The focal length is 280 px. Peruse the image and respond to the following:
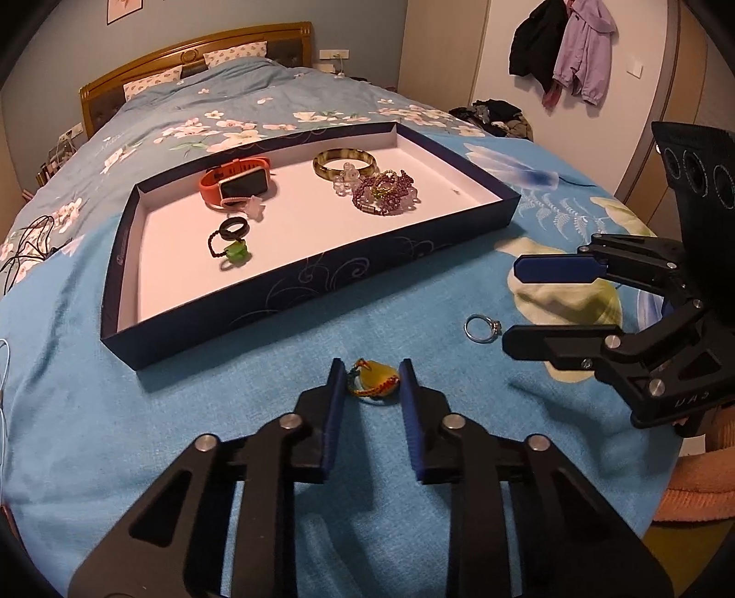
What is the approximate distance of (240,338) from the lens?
135 mm

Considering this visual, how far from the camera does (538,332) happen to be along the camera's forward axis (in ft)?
0.34

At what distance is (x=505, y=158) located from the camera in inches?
13.39

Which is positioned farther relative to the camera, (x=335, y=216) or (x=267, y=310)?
(x=335, y=216)

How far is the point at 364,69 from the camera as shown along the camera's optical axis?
6.112 feet

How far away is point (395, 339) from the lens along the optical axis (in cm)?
14.4

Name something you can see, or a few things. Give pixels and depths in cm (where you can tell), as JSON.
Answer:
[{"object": "blue bedspread", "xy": [228, 432], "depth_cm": 10.4}, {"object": "green-stone ring", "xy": [234, 253]}, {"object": "dark blue tray", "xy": [322, 281], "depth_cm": 14.8}, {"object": "bangle", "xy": [345, 159]}, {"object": "yellow pendant", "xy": [375, 378], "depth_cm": 12.4}]

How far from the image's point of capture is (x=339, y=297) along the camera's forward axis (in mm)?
158

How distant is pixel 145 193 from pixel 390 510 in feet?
1.01

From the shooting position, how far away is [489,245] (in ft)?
0.66

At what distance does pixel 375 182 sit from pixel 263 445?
0.21 m

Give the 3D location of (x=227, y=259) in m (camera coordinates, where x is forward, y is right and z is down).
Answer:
(0.169, -0.095, -0.024)

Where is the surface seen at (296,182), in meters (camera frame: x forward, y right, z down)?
(0.235, -0.067, -0.103)

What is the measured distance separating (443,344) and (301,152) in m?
0.24

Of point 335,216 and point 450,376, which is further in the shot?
point 335,216

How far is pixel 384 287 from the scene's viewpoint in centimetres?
16.5

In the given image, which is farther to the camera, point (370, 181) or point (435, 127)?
point (435, 127)

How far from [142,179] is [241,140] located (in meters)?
0.20
